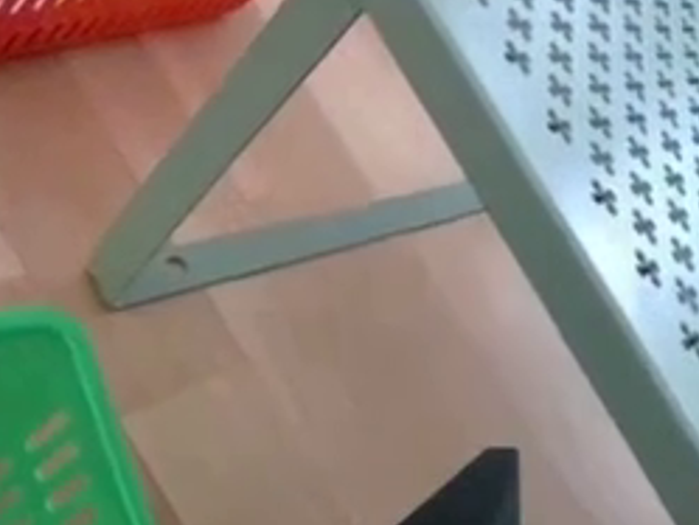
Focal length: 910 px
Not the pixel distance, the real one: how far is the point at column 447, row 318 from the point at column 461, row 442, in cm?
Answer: Around 5.3 centimetres.
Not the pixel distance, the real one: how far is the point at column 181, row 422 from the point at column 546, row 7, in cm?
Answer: Around 15.8 centimetres.
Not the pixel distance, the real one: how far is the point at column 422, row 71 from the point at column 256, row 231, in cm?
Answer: Around 16.3 centimetres.
